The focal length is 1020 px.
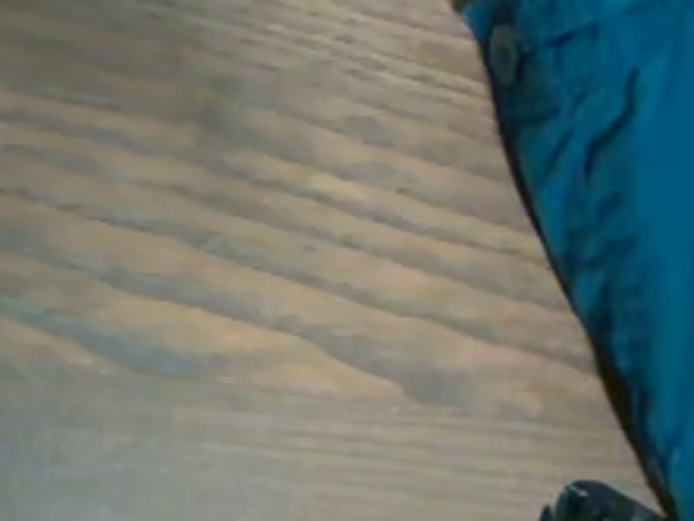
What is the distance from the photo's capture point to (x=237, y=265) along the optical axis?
28.7 cm

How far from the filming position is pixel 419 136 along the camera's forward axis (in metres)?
0.319

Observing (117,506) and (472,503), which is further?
(472,503)

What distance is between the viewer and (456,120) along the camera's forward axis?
0.326 meters

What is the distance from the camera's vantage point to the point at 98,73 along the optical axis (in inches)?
10.79

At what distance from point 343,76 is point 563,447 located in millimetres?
128

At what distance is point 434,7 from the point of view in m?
0.328

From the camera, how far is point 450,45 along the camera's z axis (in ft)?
1.078

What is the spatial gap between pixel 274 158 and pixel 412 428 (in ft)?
0.283

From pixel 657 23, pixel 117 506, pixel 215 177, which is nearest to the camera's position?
pixel 117 506

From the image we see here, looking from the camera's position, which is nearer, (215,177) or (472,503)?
(215,177)

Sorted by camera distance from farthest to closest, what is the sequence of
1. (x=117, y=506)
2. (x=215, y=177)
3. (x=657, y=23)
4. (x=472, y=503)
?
(x=657, y=23)
(x=472, y=503)
(x=215, y=177)
(x=117, y=506)

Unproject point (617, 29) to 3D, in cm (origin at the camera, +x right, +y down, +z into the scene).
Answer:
(8.1, -7.2, 33.5)

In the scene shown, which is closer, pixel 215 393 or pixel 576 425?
pixel 215 393

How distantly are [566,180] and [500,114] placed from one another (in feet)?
0.091

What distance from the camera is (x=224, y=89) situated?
0.956 feet

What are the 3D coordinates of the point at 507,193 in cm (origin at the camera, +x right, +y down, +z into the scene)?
(4.7, -2.1, 33.1)

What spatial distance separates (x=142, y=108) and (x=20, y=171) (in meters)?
0.040

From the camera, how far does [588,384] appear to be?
336 mm

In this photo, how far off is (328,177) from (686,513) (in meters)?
0.147

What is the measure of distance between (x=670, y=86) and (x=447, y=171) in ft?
0.266

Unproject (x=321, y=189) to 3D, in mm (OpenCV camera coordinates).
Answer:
(-8, -21, 302)

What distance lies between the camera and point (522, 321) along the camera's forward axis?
1.076 feet
